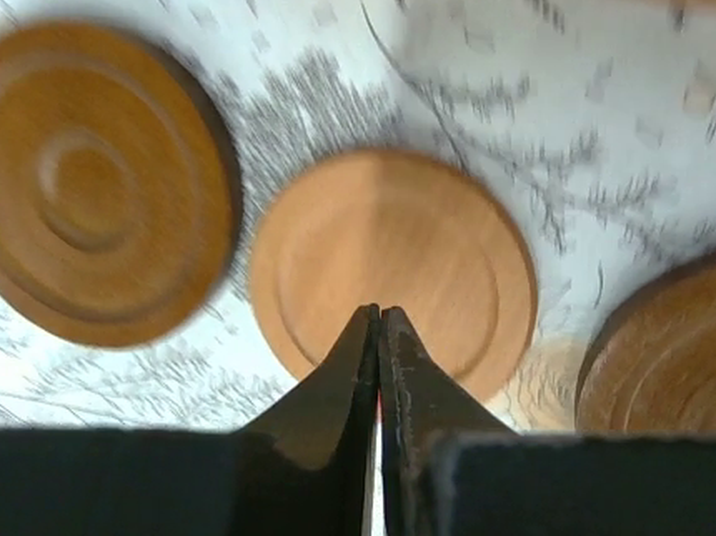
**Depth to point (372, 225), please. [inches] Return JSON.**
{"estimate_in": 7.5}

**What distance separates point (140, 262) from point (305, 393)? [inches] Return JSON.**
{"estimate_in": 5.5}

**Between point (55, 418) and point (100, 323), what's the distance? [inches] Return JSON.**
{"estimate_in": 2.6}

